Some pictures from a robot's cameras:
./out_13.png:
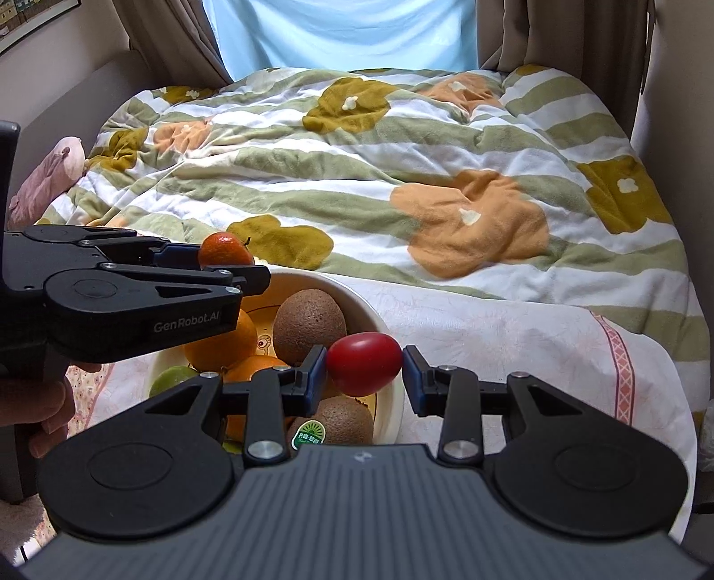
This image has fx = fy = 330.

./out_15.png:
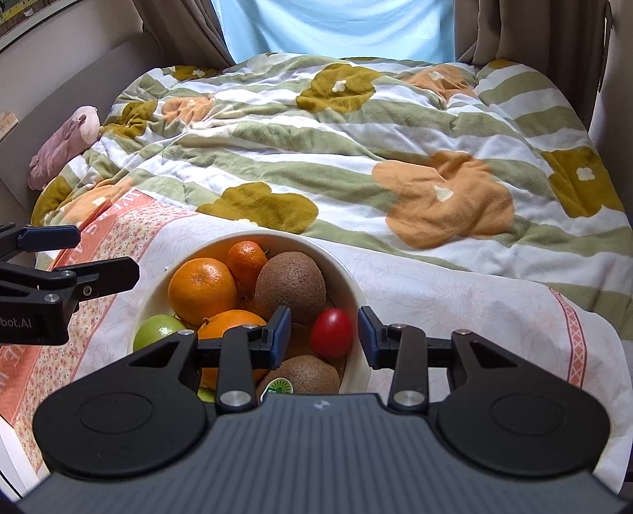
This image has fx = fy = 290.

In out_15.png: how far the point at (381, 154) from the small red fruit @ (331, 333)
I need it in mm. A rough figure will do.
Straight line: 522mm.

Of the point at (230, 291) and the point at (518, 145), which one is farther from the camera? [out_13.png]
I think the point at (518, 145).

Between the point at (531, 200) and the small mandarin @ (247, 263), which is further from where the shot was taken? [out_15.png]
The more distant is the point at (531, 200).

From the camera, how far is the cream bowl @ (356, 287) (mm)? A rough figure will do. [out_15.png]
Estimated at 204mm.

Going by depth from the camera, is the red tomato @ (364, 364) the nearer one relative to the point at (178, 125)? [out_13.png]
yes

